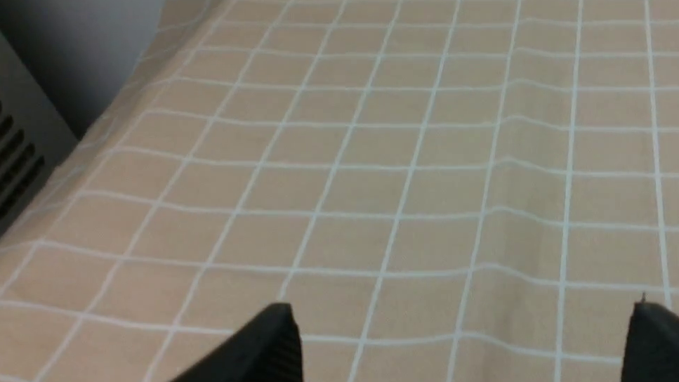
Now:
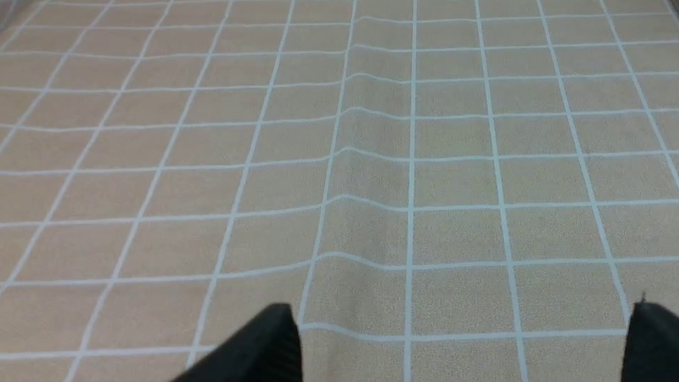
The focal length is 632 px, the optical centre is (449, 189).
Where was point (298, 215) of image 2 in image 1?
[457, 221]
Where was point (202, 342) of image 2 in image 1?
[369, 335]
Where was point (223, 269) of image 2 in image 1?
[388, 268]
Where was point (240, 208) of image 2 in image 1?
[404, 210]
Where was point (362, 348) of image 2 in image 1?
[514, 362]
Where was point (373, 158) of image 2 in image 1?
[530, 168]
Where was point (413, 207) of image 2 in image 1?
[568, 222]
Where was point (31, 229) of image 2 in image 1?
[226, 216]
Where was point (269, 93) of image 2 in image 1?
[433, 96]
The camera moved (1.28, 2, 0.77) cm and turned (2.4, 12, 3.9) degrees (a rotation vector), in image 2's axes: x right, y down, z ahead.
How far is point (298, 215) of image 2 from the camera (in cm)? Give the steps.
Same point in image 1: (457, 221)
Lens distortion: small
With the camera's turn undone = (457, 221) rotated by (-2.4, -12, -3.9) degrees = (326, 253)
Parallax in y = 253 − 215 = 38 px
Pixels from centre = 253 − 189 = 64 px
Depth = (focal length × move down − pixels from centre × move ahead) / parallax = (632 × 2 − 64 × 0.77) / 38 = (1264 − 49.28) / 38 = 1214.72 / 38 = 32.0 cm
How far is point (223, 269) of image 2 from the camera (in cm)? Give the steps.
Same point in image 1: (388, 268)
Lens distortion: small
With the camera's turn undone = (388, 268) rotated by (-2.4, -12, -3.9) degrees = (256, 308)
Parallax in y = 308 − 269 = 39 px
Pixels from centre = 308 − 189 = 119 px
Depth = (focal length × move down − pixels from centre × move ahead) / parallax = (632 × 2 − 119 × 0.77) / 39 = (1264 − 91.63) / 39 = 1172.37 / 39 = 30.1 cm
